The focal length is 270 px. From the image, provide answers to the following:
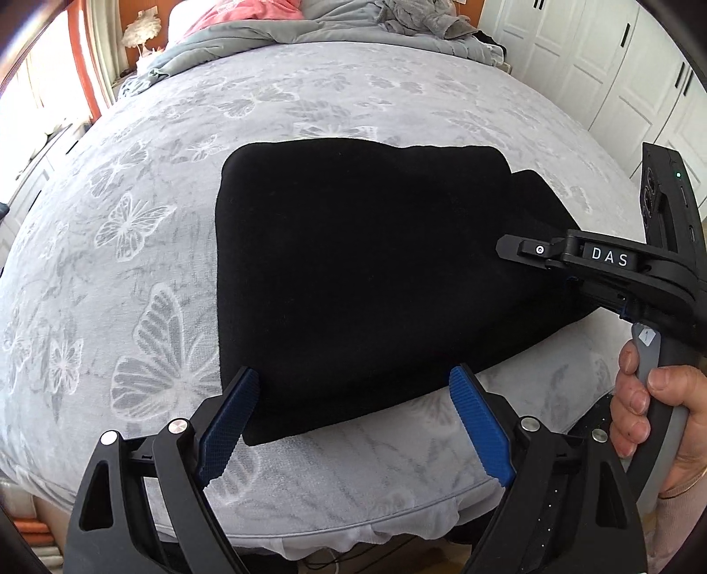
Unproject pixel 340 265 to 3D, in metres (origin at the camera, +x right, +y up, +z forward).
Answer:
(-0.008, 0.017, 0.149)

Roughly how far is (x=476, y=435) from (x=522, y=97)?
1017mm

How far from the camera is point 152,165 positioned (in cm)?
26.3

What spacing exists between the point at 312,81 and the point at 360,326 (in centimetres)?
52.8

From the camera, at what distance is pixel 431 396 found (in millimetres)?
166

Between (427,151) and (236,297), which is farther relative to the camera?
(427,151)

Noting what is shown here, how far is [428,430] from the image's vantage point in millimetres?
155

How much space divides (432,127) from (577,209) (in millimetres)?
256

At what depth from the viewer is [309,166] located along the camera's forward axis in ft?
0.543

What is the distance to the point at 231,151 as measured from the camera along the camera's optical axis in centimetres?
27.6

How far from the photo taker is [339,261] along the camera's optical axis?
0.491ft

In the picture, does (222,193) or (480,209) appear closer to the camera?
(222,193)

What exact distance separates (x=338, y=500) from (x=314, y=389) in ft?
0.257

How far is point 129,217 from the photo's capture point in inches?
8.59

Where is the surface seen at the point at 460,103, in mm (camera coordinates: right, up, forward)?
(213, 394, 426)

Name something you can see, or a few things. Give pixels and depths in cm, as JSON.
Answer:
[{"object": "bed", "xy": [176, 186], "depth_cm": 24.3}, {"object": "black pants", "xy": [353, 274], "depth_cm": 14.9}]

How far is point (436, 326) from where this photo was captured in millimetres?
149

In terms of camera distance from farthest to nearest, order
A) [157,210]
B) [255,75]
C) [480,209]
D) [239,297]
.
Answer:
[255,75] > [157,210] > [480,209] > [239,297]
